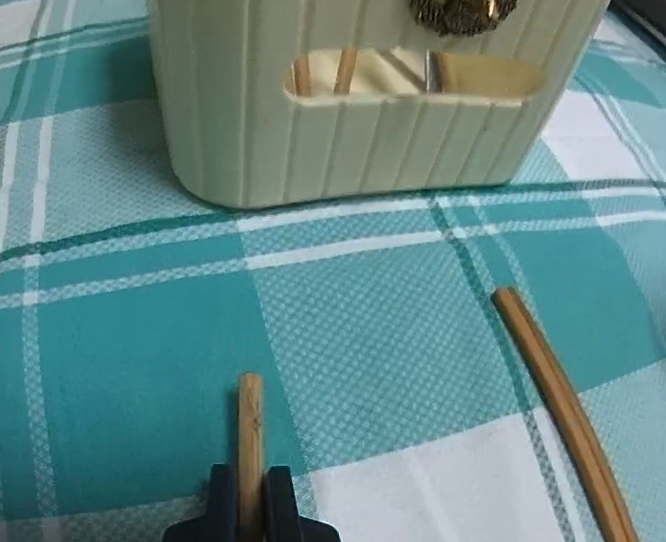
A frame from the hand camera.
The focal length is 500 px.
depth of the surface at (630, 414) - 6.3in.
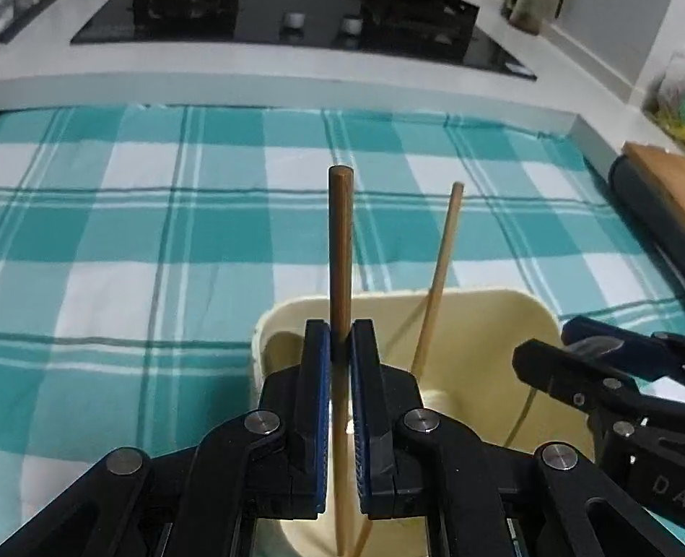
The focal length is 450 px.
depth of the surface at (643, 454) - 3.5in.
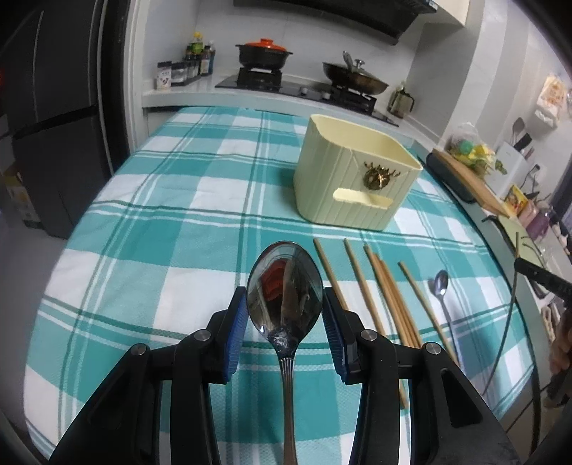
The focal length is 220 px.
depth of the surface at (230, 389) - 5.9in.
